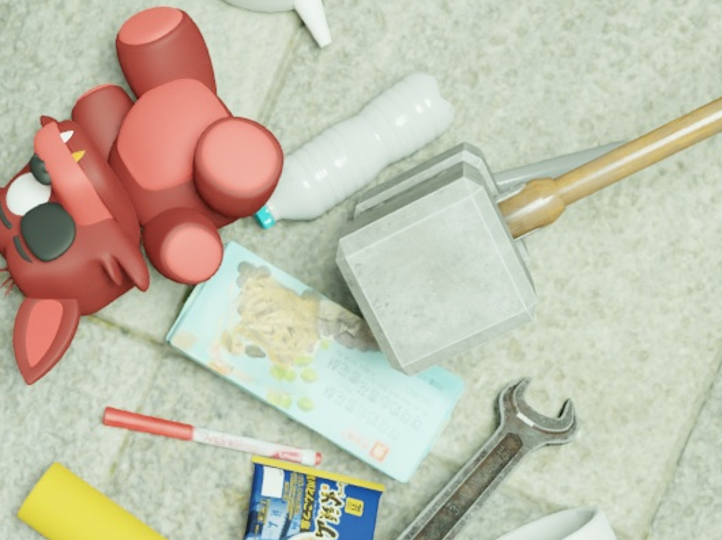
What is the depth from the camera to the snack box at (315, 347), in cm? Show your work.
Opposite edges: (192, 289), (439, 436)
Actual size across the view ≈ 17.9 cm
Size in the image = √((439 − 192)² + (436 − 289)²) = 287 px
Focal length ≈ 1250 px
Depth = focal length × actual size / size in the image = 1250 × 17.9 / 287 = 78.0 cm
